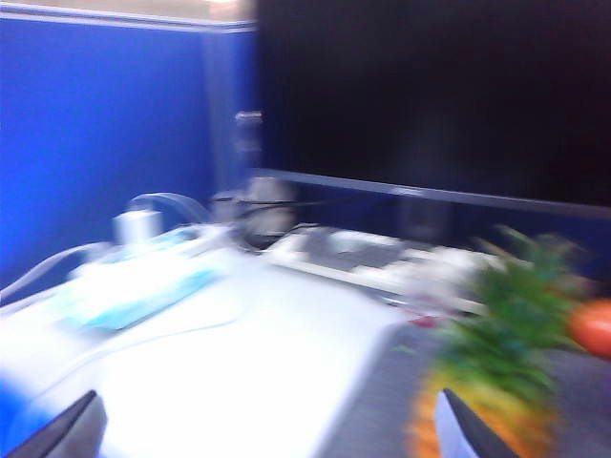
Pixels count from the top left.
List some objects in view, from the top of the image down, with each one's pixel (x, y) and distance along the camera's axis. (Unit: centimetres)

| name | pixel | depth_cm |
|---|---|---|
| black monitor | [506, 103] | 56.9 |
| white cable | [189, 207] | 104.3 |
| white charger | [133, 227] | 84.7 |
| white cable | [40, 269] | 76.3 |
| white keyboard | [410, 271] | 72.0 |
| blue plastic packet | [126, 292] | 65.5 |
| pineapple | [495, 361] | 31.8 |
| gray desk mat | [371, 424] | 43.8 |

